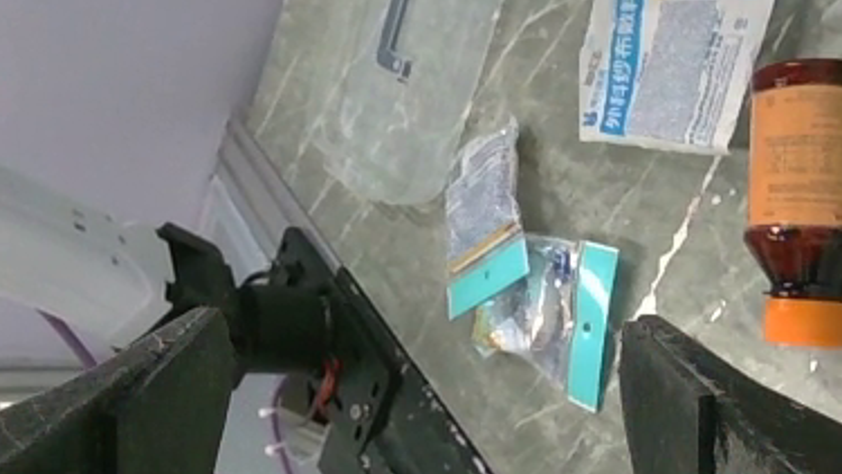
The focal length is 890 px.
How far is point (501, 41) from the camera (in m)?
0.512
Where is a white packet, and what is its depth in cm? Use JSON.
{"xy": [679, 10], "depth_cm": 38.1}
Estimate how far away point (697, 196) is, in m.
0.386
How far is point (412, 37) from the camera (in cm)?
59.4
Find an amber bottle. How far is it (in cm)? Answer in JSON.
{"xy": [813, 106], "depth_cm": 29.8}
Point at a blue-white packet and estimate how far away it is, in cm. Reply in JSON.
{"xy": [548, 320], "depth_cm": 43.8}
